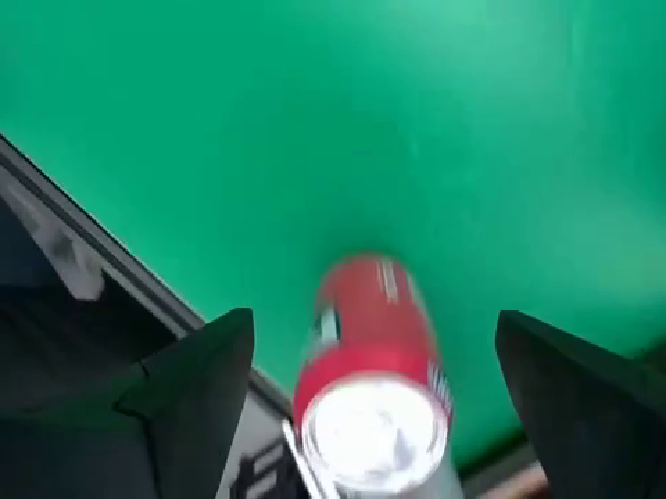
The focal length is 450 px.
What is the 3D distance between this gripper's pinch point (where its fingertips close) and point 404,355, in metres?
0.06

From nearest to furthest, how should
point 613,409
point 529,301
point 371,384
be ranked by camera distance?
point 613,409, point 371,384, point 529,301

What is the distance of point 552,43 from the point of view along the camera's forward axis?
22.7 cm

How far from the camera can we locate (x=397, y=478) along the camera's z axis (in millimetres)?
165

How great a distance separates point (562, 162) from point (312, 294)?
0.519ft

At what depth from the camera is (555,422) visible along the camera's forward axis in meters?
0.08

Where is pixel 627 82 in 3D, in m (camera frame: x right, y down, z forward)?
(0.153, -0.087, 0.231)

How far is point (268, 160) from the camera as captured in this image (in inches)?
9.64

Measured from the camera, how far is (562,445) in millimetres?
81

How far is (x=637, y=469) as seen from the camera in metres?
0.06

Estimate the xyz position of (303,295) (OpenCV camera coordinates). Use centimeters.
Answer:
(-1.8, 2.8, 26.9)

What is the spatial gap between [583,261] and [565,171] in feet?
0.18

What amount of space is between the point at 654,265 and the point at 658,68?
0.11m

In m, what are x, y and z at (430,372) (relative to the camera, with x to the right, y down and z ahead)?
(0.036, 0.045, 0.166)

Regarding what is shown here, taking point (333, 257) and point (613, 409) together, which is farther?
point (333, 257)

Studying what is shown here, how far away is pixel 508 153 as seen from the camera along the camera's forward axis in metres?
0.24

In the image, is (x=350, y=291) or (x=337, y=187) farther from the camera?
(x=337, y=187)

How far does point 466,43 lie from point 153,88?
0.532 feet

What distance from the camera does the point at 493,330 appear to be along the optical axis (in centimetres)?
27.5

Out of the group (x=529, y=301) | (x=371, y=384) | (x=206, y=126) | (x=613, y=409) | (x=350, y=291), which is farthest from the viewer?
(x=529, y=301)

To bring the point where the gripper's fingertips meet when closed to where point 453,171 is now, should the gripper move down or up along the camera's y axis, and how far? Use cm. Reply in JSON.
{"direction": "up", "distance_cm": 6.2}

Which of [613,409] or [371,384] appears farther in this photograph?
[371,384]

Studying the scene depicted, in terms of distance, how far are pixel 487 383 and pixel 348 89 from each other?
19.9cm

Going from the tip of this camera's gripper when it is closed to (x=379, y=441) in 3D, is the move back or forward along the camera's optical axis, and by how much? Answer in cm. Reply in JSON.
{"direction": "forward", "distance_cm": 5.5}

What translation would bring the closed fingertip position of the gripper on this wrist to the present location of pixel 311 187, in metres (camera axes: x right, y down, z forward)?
(-0.023, -0.053, 0.140)

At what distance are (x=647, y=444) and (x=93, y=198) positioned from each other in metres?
0.27

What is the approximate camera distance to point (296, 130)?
0.24m
